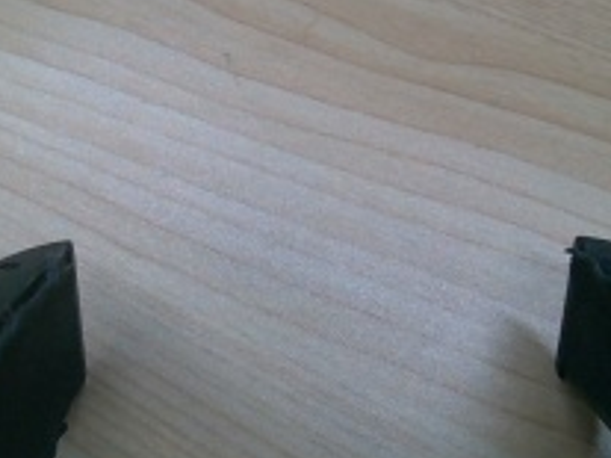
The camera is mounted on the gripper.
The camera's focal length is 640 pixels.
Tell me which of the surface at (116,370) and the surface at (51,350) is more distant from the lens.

the surface at (116,370)

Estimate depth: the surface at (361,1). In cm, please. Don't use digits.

fifteen centimetres

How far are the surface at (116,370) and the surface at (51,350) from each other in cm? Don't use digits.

three centimetres

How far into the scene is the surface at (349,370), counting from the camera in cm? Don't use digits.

ten centimetres

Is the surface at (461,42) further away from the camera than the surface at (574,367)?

yes

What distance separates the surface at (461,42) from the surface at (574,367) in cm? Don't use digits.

eight centimetres

